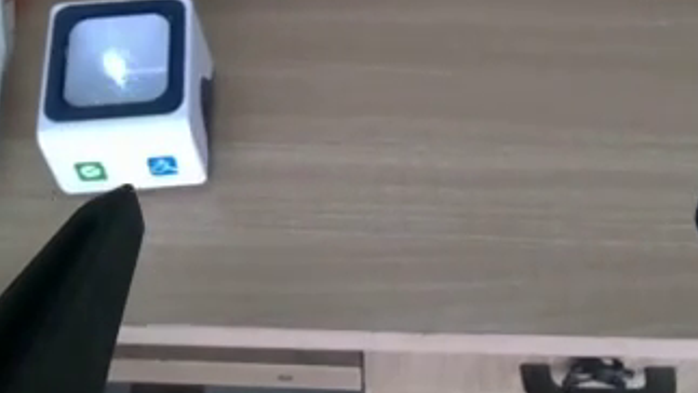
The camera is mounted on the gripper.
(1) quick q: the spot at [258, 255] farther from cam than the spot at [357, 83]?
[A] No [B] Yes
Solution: A
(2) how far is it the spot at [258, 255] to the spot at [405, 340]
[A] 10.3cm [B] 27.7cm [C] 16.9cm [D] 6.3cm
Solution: A
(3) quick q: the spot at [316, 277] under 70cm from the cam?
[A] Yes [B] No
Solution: A
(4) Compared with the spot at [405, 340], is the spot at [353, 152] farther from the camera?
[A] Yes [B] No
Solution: A
